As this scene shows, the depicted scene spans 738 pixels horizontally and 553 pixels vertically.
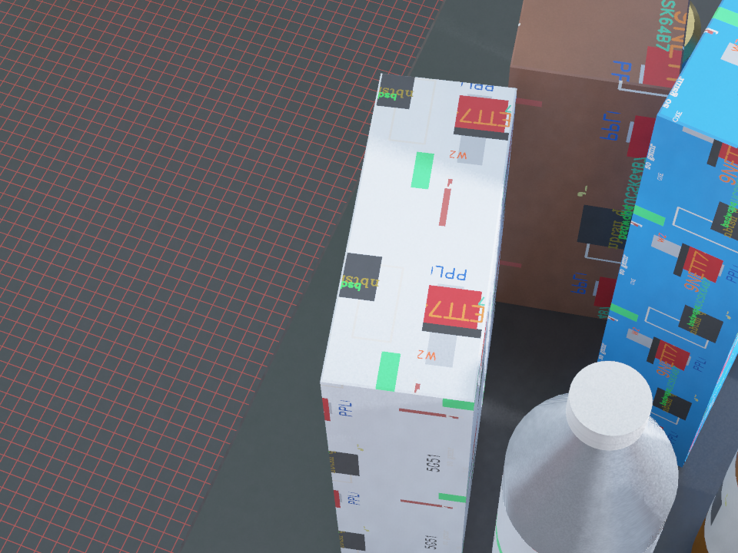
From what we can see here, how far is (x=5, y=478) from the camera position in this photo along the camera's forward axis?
161.8 cm

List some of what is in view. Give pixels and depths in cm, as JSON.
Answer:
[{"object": "box", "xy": [582, 144], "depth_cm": 65.5}]

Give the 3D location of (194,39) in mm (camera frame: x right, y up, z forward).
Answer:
(-232, 316, 1931)

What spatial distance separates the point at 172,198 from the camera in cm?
180.3

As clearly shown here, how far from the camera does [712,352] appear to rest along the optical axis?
2.092ft

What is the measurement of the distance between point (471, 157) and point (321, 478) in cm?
21.9

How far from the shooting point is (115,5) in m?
1.965

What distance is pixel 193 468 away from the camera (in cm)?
161.9

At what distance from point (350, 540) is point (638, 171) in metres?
0.222

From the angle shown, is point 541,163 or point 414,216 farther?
point 541,163

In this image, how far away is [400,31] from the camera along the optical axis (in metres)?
1.929

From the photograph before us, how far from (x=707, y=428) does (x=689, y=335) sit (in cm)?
13.3

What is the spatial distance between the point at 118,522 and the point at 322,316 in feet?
2.856

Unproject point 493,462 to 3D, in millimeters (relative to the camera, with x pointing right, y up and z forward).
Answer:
(64, -96, 746)

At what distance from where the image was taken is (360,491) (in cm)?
64.2

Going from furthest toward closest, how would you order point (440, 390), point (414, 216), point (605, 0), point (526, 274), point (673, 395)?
point (526, 274)
point (673, 395)
point (605, 0)
point (414, 216)
point (440, 390)

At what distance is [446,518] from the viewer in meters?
0.654

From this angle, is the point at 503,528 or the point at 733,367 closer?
the point at 503,528
